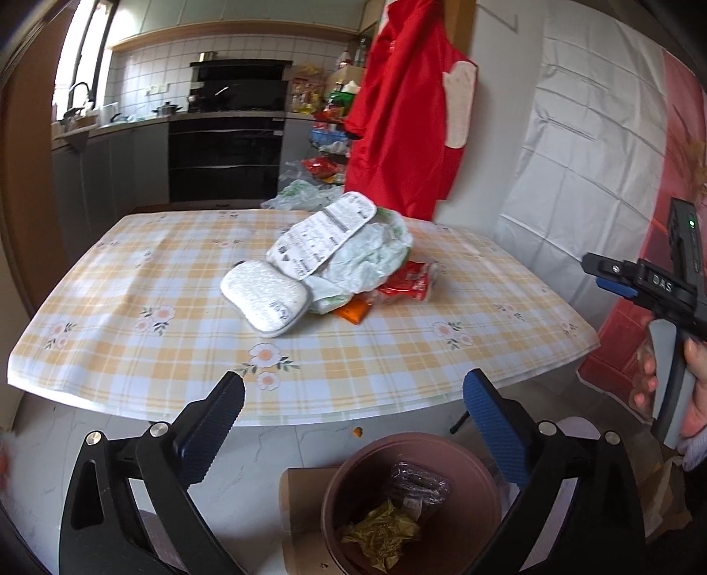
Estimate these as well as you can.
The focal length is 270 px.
Input: Between the surface at 454,71 and the surface at 358,426, what's the distance? Report lengths in metres. Answer in JSON.
Output: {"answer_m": 1.085}
Input: Between the surface at 243,337 and the surface at 147,197, what's the distance? Report lengths in metres. Answer in JSON.
Output: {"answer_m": 2.139}
Input: Between the surface at 301,80 and the surface at 277,243, what's the distance? Report lengths in metres. Answer in JSON.
Output: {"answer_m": 2.295}
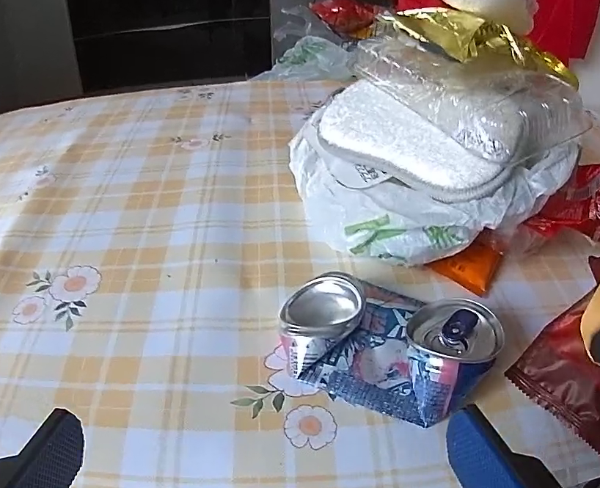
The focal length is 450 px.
Input: Between the surface at 30,11 and the surface at 367,269, what's the distance? Report lengths in metres. Answer in JSON.
Output: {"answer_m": 2.095}
Input: Between the surface at 208,303 and the surface at 198,78, what's the distance? Report lengths in metres. Answer in JSON.
Output: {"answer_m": 1.930}
Input: Between the surface at 447,346 and the surface at 320,62, what's the distance? Report lengths in metres. Answer in JSON.
Output: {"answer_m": 1.194}
